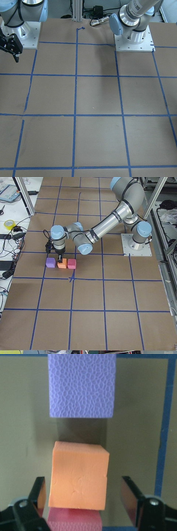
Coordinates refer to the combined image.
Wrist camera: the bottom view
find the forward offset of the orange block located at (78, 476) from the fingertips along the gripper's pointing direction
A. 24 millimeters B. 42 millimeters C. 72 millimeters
A
